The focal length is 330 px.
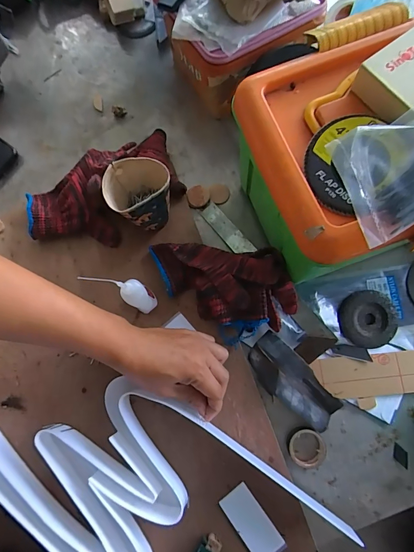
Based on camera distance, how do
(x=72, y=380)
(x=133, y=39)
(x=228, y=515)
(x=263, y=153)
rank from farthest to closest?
(x=133, y=39) > (x=72, y=380) > (x=228, y=515) > (x=263, y=153)

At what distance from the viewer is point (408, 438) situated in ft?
1.388

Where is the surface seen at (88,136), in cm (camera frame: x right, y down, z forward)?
(-19.3, -22.8, 54.5)

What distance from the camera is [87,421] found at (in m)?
0.428

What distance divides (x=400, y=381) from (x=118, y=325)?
36.5 cm

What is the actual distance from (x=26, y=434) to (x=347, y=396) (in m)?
0.418

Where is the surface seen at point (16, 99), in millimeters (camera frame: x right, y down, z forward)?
(-331, -307, 580)

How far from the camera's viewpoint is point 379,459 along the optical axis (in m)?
0.418

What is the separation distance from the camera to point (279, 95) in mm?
339

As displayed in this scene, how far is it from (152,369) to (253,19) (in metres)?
0.459

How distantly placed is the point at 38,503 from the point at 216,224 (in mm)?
419

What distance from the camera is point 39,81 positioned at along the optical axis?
0.579 meters

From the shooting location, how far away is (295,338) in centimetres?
43.6

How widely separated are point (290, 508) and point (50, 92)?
0.724 meters

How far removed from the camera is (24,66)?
0.590 meters

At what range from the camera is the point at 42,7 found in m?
0.610

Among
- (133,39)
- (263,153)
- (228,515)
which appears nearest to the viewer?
(263,153)

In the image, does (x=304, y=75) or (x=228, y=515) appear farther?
(x=228, y=515)

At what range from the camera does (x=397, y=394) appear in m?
0.430

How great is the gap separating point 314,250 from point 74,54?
569 millimetres

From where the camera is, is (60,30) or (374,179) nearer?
(374,179)

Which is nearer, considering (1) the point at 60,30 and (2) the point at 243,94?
(2) the point at 243,94

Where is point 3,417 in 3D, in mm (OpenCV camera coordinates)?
(-266, 186, 437)
